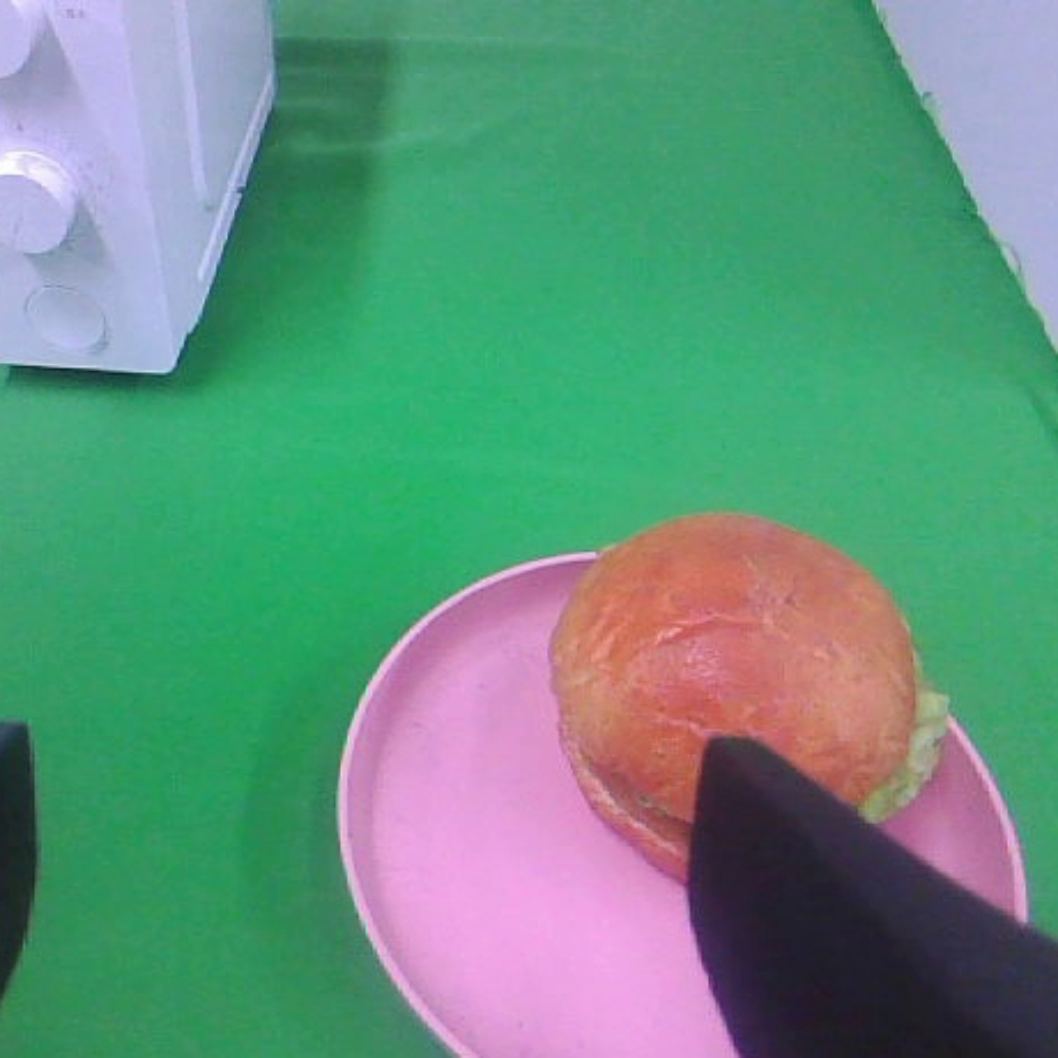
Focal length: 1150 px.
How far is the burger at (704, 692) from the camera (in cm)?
33.6
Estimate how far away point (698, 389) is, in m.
0.550
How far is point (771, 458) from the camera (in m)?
0.518
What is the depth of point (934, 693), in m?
0.365
